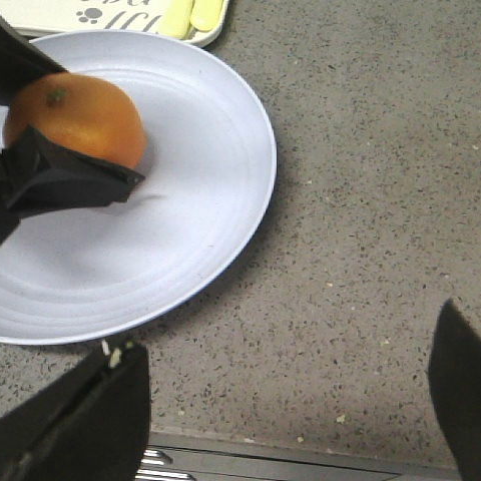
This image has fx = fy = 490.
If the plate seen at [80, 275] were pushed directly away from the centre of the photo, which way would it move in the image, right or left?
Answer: Left.
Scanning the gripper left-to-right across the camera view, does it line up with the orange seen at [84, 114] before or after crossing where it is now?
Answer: Before.
